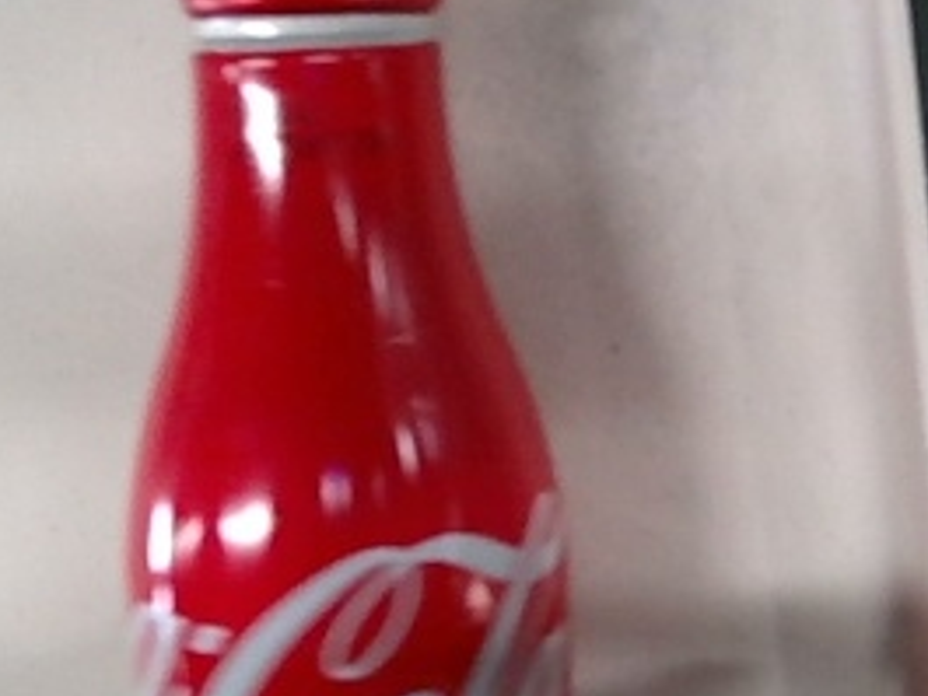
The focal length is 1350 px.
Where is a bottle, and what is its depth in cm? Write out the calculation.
Location: (348, 501)
Endpoints: (134, 507), (554, 487)
Span in the image = √((554 - 134)² + (507 - 487)²) = 420 px
True span ≈ 4.9 cm
Distance from the camera = focal length · true span / span in the image = 1350 · 4.9 / 420 = 15.8 cm
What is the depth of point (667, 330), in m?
0.181
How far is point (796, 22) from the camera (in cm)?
17.1
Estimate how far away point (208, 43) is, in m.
0.152
